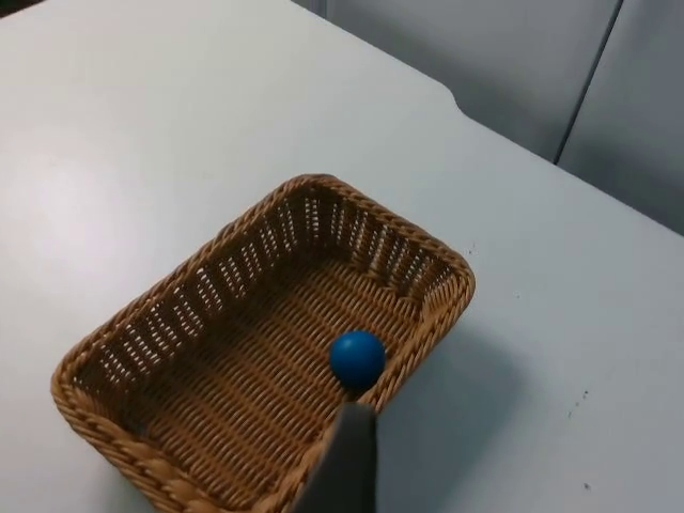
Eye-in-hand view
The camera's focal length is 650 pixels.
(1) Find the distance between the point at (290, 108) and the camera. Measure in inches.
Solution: 29in
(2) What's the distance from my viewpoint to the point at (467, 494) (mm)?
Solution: 478mm
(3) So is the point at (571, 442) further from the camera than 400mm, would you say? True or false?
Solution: True
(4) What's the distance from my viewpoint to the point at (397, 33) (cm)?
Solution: 85cm
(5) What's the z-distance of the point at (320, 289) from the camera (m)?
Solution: 0.57m
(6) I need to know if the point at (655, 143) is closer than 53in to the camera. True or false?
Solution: True
